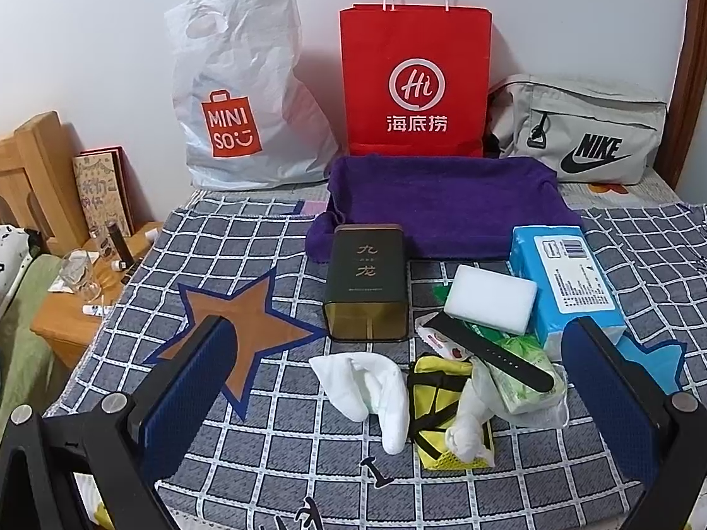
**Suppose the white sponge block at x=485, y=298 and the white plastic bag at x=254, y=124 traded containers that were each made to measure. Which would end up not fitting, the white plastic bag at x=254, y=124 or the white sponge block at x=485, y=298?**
The white plastic bag.

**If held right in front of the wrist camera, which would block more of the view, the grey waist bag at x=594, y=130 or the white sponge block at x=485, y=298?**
The grey waist bag.

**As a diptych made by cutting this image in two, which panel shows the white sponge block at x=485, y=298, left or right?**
Right.

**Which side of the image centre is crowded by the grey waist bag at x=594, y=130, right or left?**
Right.

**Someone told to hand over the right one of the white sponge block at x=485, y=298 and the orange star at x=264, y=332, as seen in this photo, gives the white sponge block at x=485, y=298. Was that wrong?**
No.

